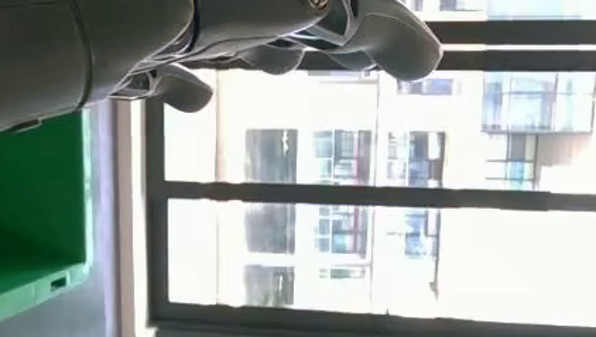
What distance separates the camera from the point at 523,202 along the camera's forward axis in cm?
236.4

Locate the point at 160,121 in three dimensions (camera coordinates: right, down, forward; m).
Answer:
(-0.605, -0.198, 2.673)

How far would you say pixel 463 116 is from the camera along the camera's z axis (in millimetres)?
2416

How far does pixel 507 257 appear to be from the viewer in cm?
237.7

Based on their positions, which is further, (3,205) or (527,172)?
(527,172)

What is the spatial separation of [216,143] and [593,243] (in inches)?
61.15

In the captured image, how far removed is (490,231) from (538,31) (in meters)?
0.767

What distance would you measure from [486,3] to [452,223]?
84.4 centimetres

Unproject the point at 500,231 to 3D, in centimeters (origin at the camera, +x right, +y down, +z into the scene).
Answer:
(78.8, 25.3, 238.6)

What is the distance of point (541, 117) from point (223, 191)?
129.6cm

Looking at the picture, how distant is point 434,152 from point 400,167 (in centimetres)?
14.2

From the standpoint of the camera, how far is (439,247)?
2428mm

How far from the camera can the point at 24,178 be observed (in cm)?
43.3

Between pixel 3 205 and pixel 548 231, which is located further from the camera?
pixel 548 231

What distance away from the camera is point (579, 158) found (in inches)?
91.44

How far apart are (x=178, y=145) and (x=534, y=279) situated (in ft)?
5.140

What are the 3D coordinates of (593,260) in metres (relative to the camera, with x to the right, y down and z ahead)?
(1.121, 0.353, 2.316)

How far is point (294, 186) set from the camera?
2.550 metres

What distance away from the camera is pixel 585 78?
7.593 ft

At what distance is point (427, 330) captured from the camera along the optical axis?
239.2 cm
